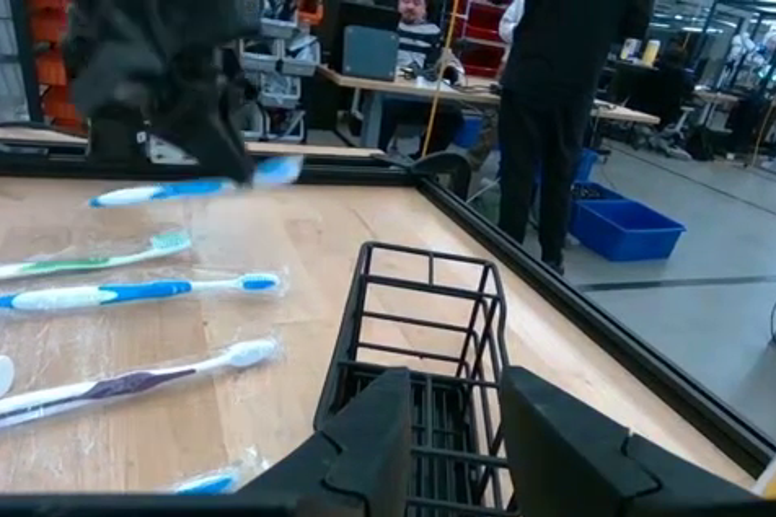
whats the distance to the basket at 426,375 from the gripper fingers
Approx. 0.227m.
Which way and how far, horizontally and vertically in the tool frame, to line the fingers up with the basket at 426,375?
Right 0.003m, then down 0.109m.
